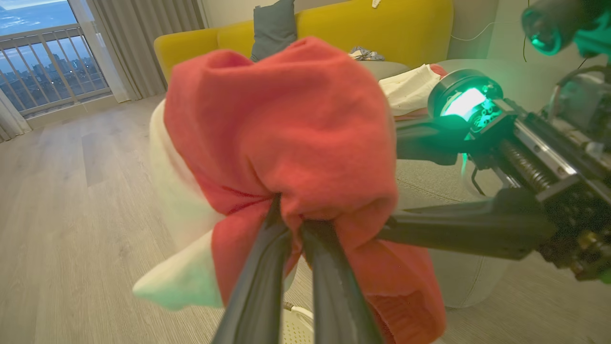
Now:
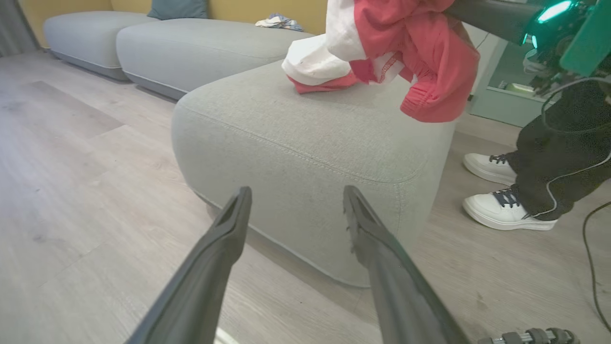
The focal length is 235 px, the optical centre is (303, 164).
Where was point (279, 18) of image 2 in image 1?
[360, 51]
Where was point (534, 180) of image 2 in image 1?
out of view
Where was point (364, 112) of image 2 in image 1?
hidden
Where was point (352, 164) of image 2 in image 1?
[436, 185]
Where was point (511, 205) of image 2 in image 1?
out of view
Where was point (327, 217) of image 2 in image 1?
hidden
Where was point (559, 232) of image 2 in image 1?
out of view
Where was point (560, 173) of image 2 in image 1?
out of view
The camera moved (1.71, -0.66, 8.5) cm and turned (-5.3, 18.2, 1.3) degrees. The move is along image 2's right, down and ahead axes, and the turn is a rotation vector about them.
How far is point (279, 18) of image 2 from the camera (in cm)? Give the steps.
Same point in image 1: (360, 51)
Lens distortion: small
With the camera's turn undone = (360, 51) rotated by (5.3, -18.2, -1.3) degrees = (282, 26)
Disparity in y = 26 - 18 = 8 px, too small to triangulate
Depth ~ 121.6 cm
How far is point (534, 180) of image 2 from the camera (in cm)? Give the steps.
Same point in image 1: out of view, so can't triangulate
Depth ~ 61.8 cm
